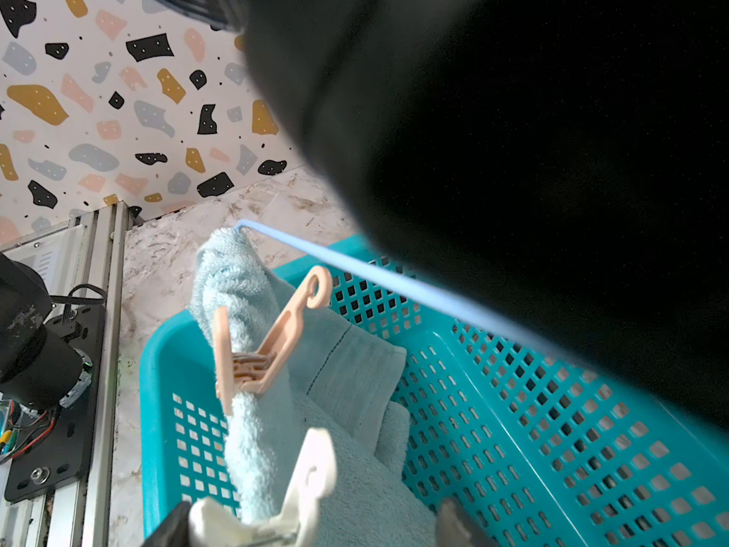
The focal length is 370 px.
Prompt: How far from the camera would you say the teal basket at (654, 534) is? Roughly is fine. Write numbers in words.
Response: Nineteen centimetres.

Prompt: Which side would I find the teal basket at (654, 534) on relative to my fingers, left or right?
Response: Right.

